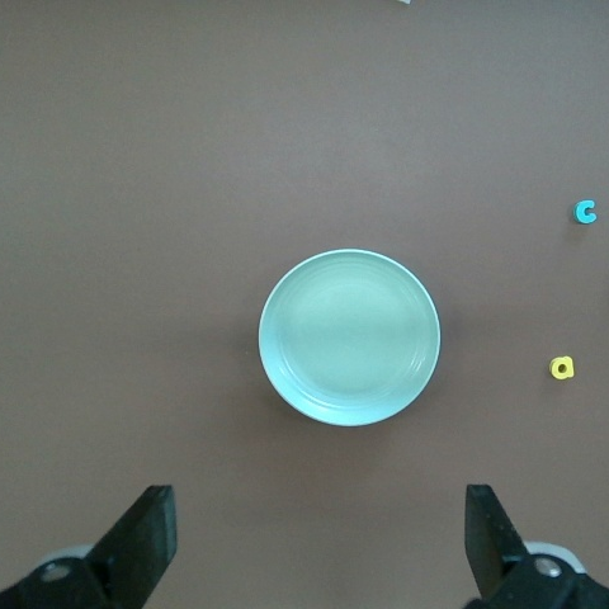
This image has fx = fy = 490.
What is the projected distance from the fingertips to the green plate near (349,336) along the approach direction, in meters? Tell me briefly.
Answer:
The approach-axis offset between the TCP and the green plate near (349,336) is 0.393 m.
